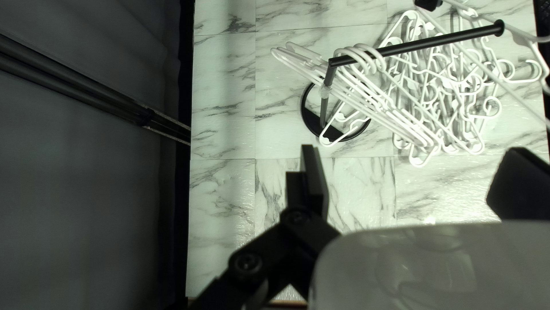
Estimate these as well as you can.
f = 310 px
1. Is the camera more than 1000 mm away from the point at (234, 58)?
No
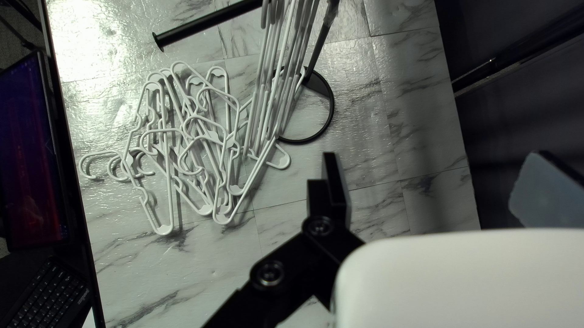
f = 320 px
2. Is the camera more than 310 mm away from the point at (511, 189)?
Yes
